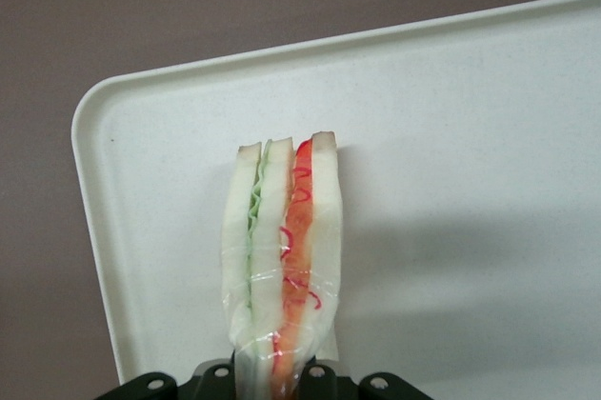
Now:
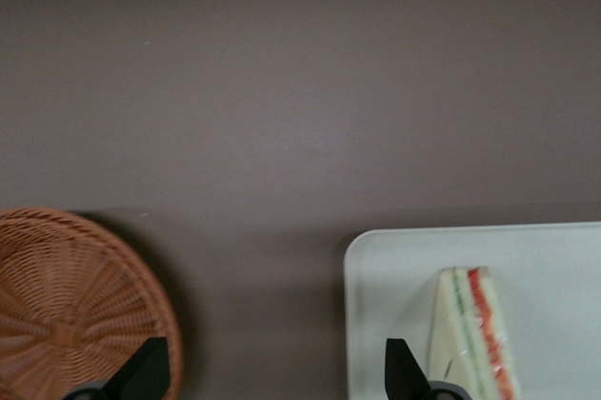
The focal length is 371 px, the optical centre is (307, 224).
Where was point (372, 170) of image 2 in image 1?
out of view
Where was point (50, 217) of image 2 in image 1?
out of view
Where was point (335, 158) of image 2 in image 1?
out of view
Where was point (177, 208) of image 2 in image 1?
out of view
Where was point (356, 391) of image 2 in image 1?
hidden
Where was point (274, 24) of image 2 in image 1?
out of view
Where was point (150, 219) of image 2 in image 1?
out of view
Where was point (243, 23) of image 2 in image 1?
out of view
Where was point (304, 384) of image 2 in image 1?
[64, 375]
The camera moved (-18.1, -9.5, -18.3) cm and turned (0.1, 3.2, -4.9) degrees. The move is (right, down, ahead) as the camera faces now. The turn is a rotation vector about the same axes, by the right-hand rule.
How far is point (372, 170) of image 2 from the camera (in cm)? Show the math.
Same point in image 1: out of view, so can't triangulate
Depth ≈ 38.9 cm
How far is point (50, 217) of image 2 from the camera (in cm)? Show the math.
Same point in image 1: out of view, so can't triangulate
Depth ≈ 35.5 cm
